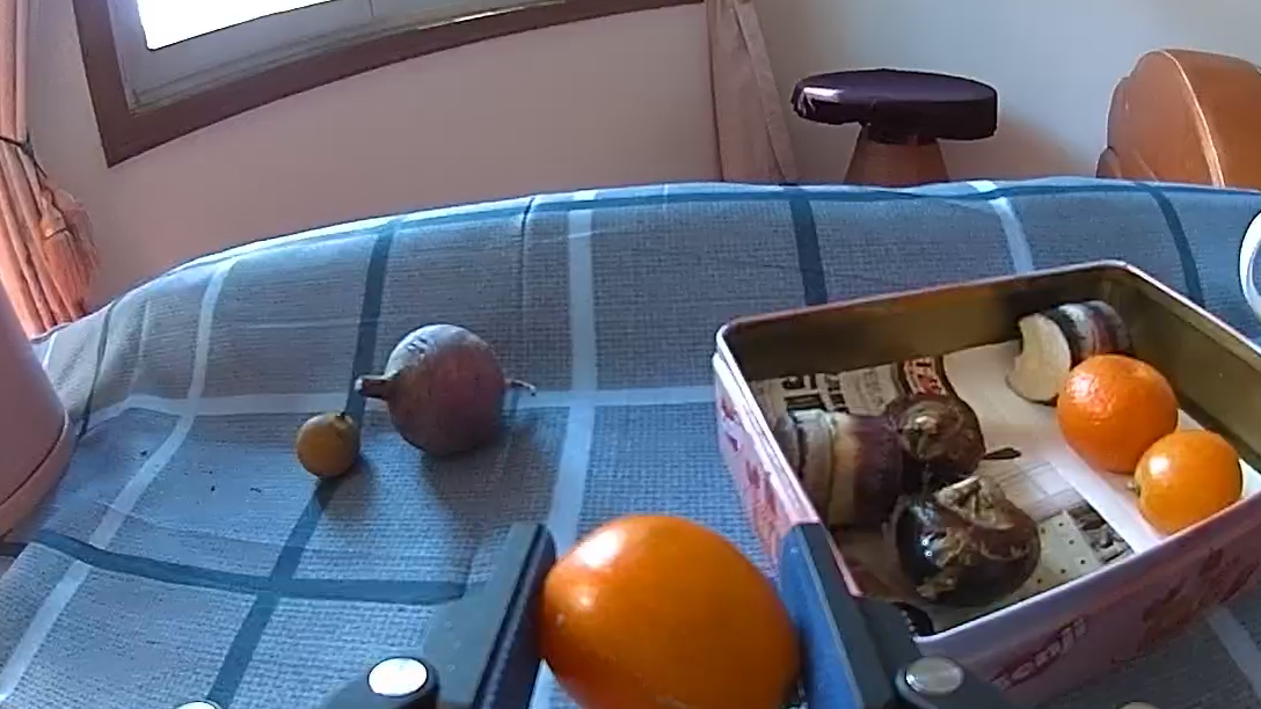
How much is the width of the purple fruit seen at (444, 384)? -> approximately 48 millimetres
Is it the small brown fruit seen at (328, 437) or the stool that's closer to the camera? -> the small brown fruit
The purple fruit seen at (444, 384) and the stool seen at (902, 112): distance? -> approximately 1775 millimetres
